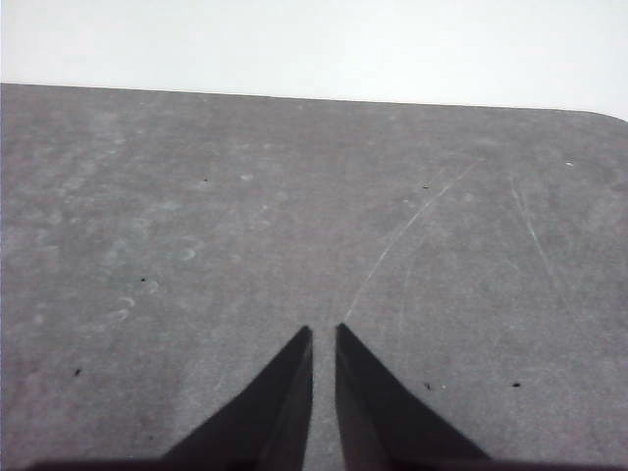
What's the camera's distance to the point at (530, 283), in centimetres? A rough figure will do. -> About 34 centimetres from the camera.
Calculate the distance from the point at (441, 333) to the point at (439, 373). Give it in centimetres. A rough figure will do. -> That's roughly 3 centimetres.
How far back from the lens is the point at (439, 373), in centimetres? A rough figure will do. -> Roughly 26 centimetres from the viewpoint.
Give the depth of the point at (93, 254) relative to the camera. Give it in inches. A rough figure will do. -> It's roughly 13 inches from the lens.
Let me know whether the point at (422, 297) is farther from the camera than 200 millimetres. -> yes
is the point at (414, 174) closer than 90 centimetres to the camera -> yes
